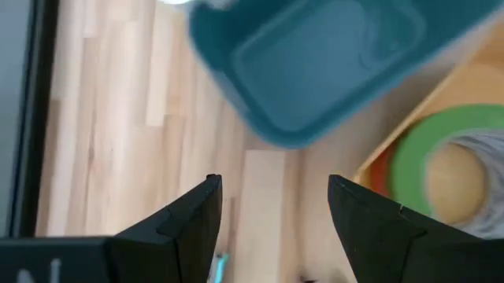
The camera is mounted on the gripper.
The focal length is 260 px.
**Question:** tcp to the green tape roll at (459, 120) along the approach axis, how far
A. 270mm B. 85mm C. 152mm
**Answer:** B

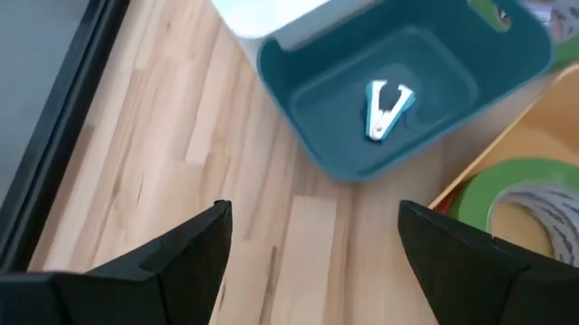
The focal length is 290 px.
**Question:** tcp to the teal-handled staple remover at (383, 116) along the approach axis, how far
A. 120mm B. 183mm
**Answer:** B

